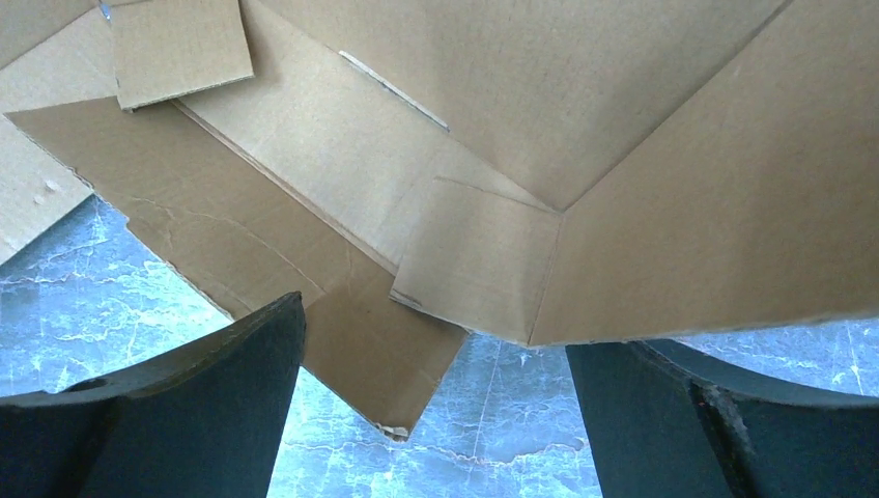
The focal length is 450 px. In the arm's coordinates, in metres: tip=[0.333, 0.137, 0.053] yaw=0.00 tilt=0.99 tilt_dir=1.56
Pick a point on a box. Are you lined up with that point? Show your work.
Box: pixel (593, 163)
Where the gripper would land if it went straight down: (432, 300)
Offset right in the picture ≈ 0.054 m
Offset up in the picture ≈ 0.046 m
Picture right, in the arm's axes = (cos(yaw), sin(yaw)) = (cos(0.00), sin(0.00)) = (1.000, 0.000)
Picture up, in the arm's axes = (-sin(yaw), cos(yaw)) = (0.000, 1.000)
Move = offset right × picture right + offset up × picture up = 0.054 × (1.000, 0.000) + 0.046 × (0.000, 1.000) = (0.054, 0.046) m
Goal = tip + move = (0.333, 0.137) + (0.054, 0.046) = (0.387, 0.183) m
Length of the move = √(0.054² + 0.046²) = 0.071 m
Lined up (within 0.02 m)? 0.071 ≥ 0.02, so no
